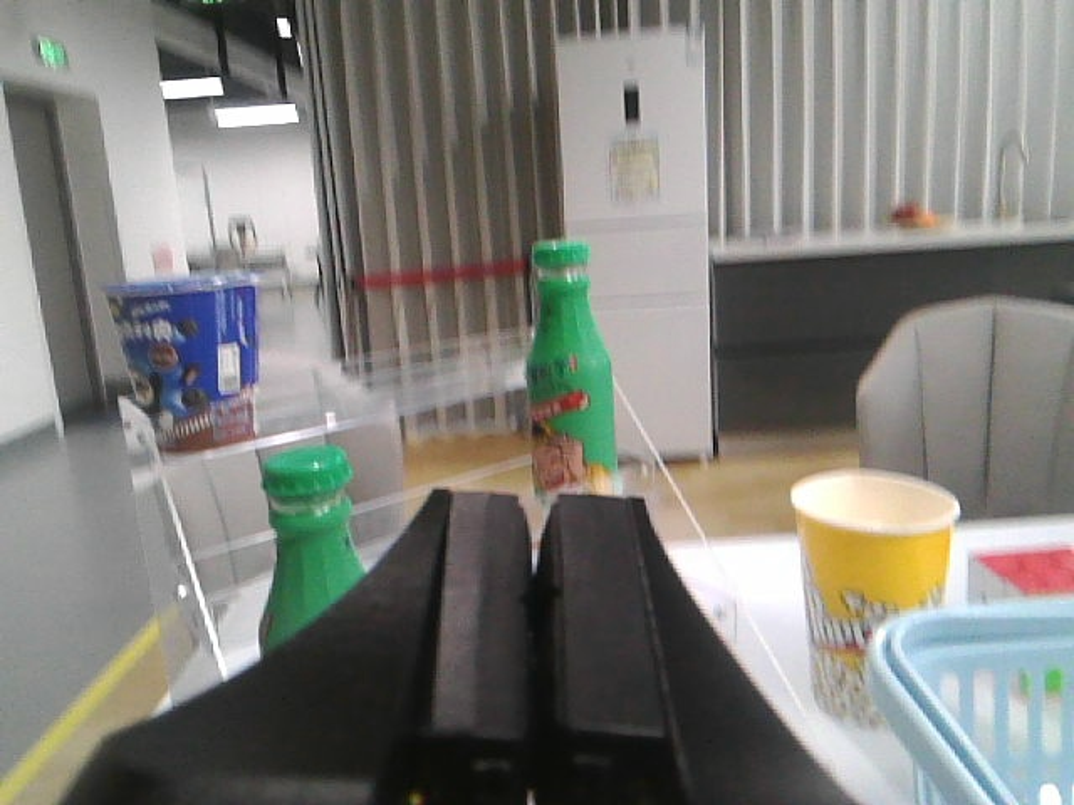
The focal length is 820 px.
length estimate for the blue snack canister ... 11 centimetres
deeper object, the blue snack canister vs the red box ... the red box
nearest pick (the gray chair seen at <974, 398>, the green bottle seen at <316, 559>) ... the green bottle
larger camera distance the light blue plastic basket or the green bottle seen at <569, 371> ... the green bottle
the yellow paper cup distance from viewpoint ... 59 centimetres
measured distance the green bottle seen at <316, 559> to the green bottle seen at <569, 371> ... 24 centimetres
